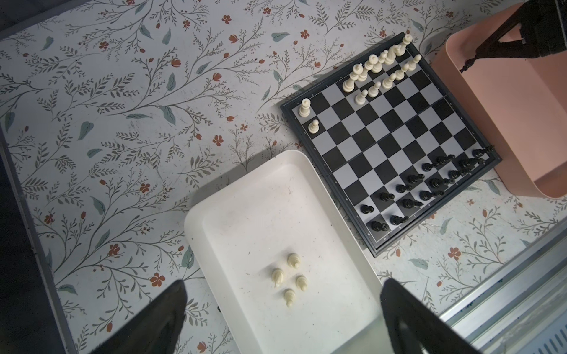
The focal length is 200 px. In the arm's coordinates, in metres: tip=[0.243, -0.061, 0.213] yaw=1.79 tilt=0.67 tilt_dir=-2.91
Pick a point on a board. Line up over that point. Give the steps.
Board: pixel (396, 135)
Where the gripper would land: (282, 245)
Error right in the image ≈ 0.175 m
Error up in the image ≈ 0.152 m
Image right, in the arm's axes = (cos(yaw), sin(yaw)) = (cos(1.79), sin(1.79)) = (-0.217, 0.976)
Image up, in the arm's axes = (-sin(yaw), cos(yaw)) = (-0.976, -0.217)
Move = error right × image right + error up × image up = 0.175 × (-0.217, 0.976) + 0.152 × (-0.976, -0.217) = (-0.186, 0.138) m
New position = tip + move = (0.243, -0.061) + (-0.186, 0.138) = (0.057, 0.077) m
Length of the move = √((-0.186)² + 0.138²) = 0.232 m
Lined up already (within 0.02 m)? 0.232 ≥ 0.02, so no
